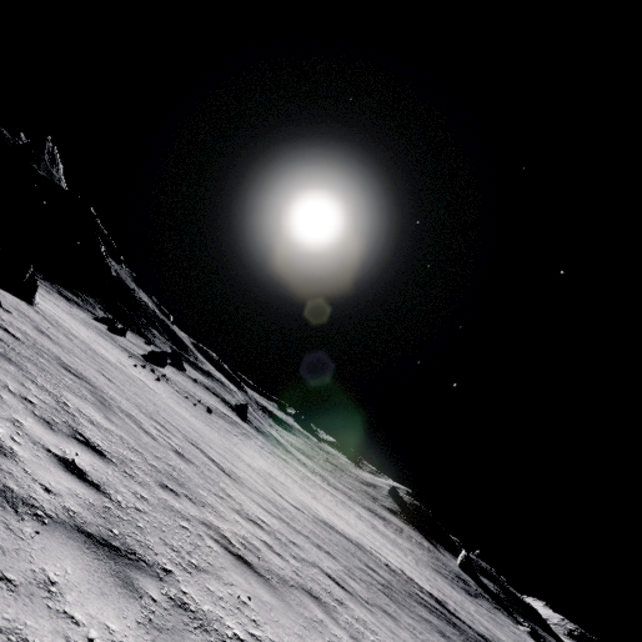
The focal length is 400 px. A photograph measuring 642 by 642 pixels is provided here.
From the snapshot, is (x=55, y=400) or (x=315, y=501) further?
(x=315, y=501)

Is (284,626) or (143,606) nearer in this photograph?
(143,606)

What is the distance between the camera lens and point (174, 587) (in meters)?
3.02

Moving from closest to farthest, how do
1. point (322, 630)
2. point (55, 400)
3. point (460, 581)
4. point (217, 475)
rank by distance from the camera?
point (322, 630)
point (55, 400)
point (217, 475)
point (460, 581)

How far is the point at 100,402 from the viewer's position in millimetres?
7380

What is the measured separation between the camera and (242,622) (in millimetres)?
3333

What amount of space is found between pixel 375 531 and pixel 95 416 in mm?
29378

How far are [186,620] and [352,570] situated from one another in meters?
9.54

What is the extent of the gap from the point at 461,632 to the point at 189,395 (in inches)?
798

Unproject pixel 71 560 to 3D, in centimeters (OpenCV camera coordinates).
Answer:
(-155, 149, 240)

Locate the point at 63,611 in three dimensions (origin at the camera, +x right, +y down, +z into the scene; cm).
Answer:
(-132, 149, 196)

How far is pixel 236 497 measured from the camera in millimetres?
8512

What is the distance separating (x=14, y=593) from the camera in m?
1.84

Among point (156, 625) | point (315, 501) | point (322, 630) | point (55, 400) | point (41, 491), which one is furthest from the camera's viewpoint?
point (315, 501)

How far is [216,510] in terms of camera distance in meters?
6.31

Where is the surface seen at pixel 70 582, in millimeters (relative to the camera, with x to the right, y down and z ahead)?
(-1431, 1501, 2202)

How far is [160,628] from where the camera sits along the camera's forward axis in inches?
95.1

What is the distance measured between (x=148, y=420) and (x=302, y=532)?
5049mm

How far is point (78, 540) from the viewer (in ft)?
8.71

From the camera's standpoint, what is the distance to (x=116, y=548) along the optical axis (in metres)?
2.92

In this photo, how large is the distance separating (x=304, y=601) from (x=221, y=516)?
1781 millimetres

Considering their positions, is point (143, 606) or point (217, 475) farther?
point (217, 475)

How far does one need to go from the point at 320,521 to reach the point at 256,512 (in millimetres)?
8018
